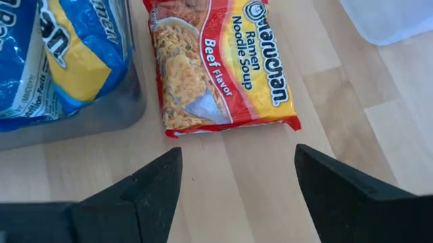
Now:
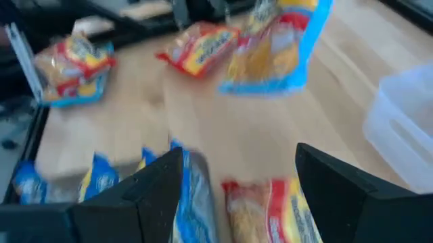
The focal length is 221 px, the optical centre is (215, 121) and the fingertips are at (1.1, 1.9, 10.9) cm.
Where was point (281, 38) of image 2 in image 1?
out of view
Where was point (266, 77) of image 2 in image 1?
out of view
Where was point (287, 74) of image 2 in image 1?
out of view
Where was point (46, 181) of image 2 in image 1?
out of view
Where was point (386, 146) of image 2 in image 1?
out of view
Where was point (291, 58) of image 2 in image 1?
out of view
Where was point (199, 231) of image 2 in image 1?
out of view
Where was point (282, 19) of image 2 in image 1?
out of view
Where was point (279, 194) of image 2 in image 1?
[218, 14]
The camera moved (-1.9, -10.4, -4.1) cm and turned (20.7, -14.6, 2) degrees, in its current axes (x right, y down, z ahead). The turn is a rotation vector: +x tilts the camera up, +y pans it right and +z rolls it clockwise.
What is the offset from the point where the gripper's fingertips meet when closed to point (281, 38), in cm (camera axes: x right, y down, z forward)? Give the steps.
Match in image 1: out of view, so can't triangulate
Estimated depth ~ 19.0 cm
Right of the camera = (x - centre x) * depth / focal length = (281 - 215) * 19.0 / 221 = 5.7 cm
Down from the camera = (y - centre y) * depth / focal length = (38 - 121) * 19.0 / 221 = -7.1 cm
Offset = (right, down, depth) - fingertips = (5.7, -7.1, 19.0) - (1.1, 1.9, 10.9) = (4.6, -9.0, 8.1) cm
Between the fingers? no
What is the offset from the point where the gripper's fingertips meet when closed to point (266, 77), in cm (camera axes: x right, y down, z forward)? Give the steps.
Match in image 1: out of view, so can't triangulate
Estimated depth ~ 19.6 cm
Right of the camera = (x - centre x) * depth / focal length = (266 - 215) * 19.6 / 221 = 4.5 cm
Down from the camera = (y - centre y) * depth / focal length = (77 - 121) * 19.6 / 221 = -3.9 cm
Offset = (right, down, depth) - fingertips = (4.5, -3.9, 19.6) - (1.1, 1.9, 10.9) = (3.4, -5.8, 8.7) cm
Between the fingers? no
